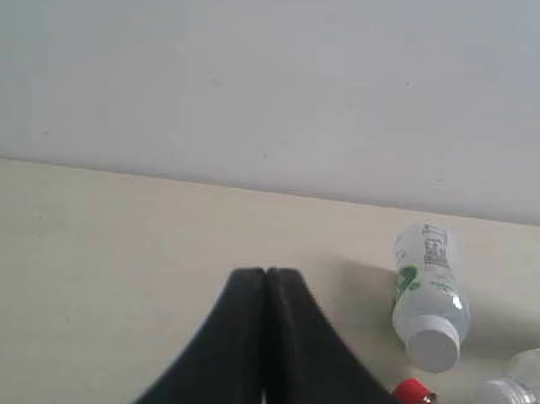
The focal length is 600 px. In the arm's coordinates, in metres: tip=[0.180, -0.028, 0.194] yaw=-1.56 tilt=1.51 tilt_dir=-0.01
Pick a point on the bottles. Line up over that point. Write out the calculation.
Bottles: pixel (429, 296)
Spot straight below the gripper: below the image
Gap right in the image ~ 0.173 m
Gap up in the image ~ 0.285 m
Image right, in the arm's axes = (cos(yaw), sin(yaw)) = (cos(-1.56), sin(-1.56)) = (0.011, -1.000)
Image up, in the arm's axes = (-sin(yaw), cos(yaw)) = (1.000, 0.011)
Move = gap right * image right + gap up * image up = 0.173 * (0.011, -1.000) + 0.285 * (1.000, 0.011) = (0.287, -0.170) m
Goal = tip + move = (0.180, -0.028) + (0.287, -0.170) = (0.467, -0.198) m
Distance to move = sqrt(0.287**2 + (-0.170)**2) = 0.334 m
Already lined up (within 0.02 m)? 0.334 >= 0.02, so no
